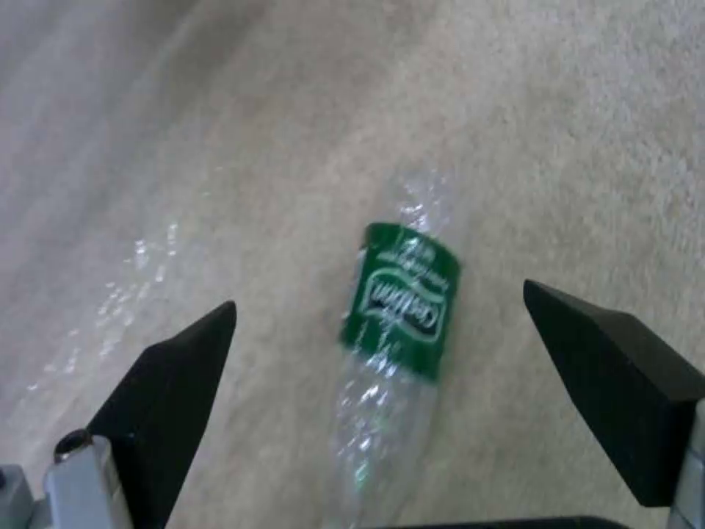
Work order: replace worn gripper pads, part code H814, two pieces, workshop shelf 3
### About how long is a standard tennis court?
A standard tennis court is about 23.8 metres (78 feet) long.

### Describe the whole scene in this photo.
A clear plastic bottle with a green label lies on a pale beige, carpet-like surface. Two dark gripper fingers are open on either side of it, and there are some shiny light reflections to the left.

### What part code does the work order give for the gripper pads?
H814

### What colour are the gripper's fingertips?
Black

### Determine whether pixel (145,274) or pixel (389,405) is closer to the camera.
Pixel (389,405).

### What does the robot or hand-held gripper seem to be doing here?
Reaching to pick something up

